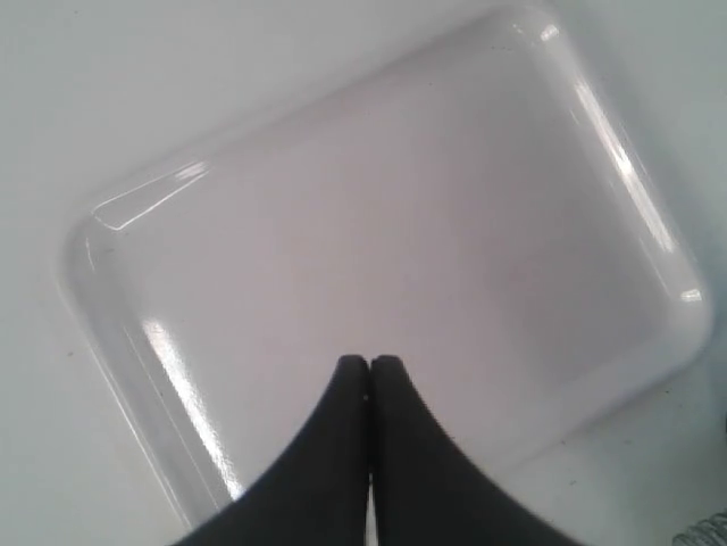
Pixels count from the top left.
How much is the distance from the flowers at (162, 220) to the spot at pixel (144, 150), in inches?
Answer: I can't spot any flowers.
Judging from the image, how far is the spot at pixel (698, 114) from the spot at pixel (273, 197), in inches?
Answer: About 8.5 inches.
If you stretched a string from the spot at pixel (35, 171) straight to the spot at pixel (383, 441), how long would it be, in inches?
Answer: Around 9.8 inches.
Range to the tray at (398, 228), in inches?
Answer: Maybe 10.6 inches.
